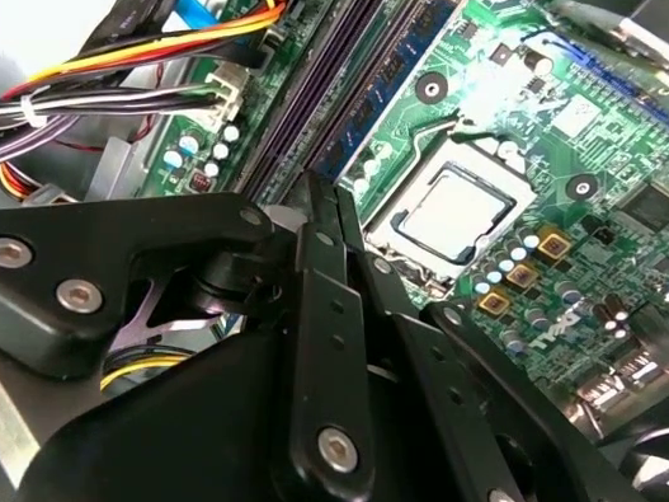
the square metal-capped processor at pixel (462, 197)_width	0.055 m
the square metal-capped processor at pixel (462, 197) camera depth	0.203 m
